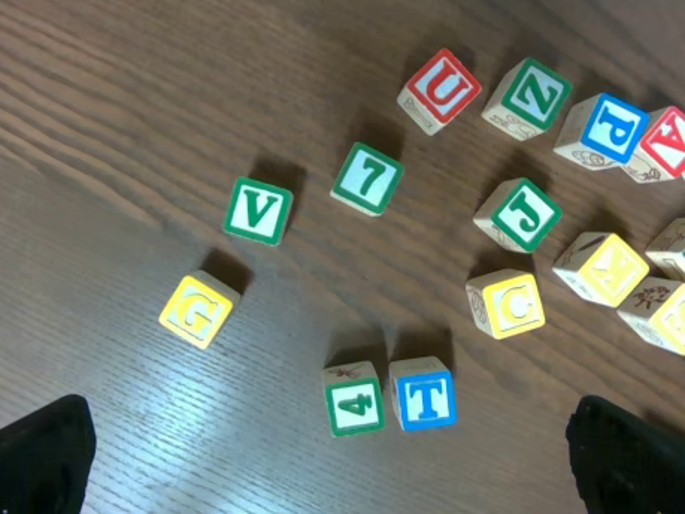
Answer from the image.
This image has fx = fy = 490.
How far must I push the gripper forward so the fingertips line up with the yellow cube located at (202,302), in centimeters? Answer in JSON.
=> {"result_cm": 14.8}
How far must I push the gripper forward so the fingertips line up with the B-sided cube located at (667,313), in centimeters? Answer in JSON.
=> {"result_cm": 15.4}
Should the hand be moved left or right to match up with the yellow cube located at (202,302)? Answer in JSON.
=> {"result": "left"}
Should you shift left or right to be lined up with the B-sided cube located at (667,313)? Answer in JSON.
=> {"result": "right"}
